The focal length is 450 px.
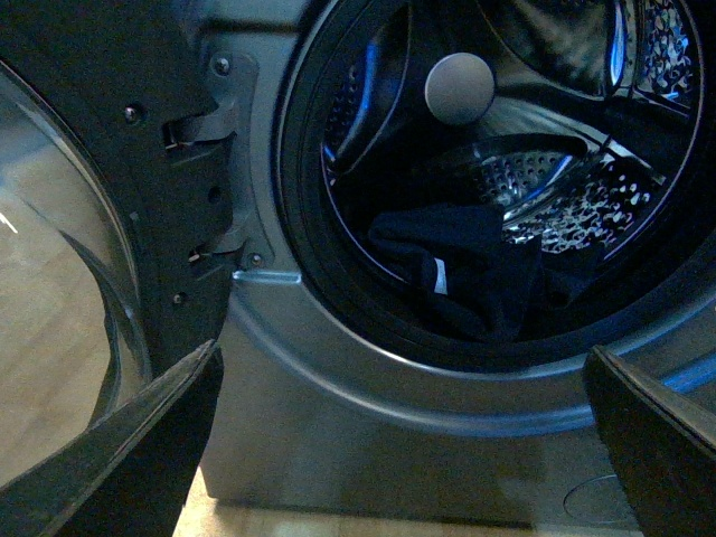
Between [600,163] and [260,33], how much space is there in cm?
64.9

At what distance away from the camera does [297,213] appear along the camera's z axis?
343 millimetres

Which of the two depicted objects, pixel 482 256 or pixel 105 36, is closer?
pixel 105 36

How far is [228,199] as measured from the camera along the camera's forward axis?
1.029 ft

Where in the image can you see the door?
(67,279)

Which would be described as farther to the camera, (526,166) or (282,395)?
(526,166)

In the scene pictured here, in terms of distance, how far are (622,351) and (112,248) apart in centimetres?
41.6

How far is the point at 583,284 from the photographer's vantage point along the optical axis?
15.44 inches

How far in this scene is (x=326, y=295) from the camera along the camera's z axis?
38.8 centimetres

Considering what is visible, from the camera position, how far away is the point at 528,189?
2.585 feet

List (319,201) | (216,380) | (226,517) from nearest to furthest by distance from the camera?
(216,380)
(319,201)
(226,517)

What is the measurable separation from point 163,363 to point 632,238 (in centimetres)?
42.9

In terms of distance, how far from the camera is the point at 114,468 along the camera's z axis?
0.207ft

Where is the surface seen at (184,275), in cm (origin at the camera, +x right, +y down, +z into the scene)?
(-11.4, 0.1, 29.3)

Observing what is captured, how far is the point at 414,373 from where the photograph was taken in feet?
1.416

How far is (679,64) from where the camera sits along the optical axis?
0.565 m

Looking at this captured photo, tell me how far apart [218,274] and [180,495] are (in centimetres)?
25.4

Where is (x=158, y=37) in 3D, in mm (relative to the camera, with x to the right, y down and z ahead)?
(-103, -123, 229)
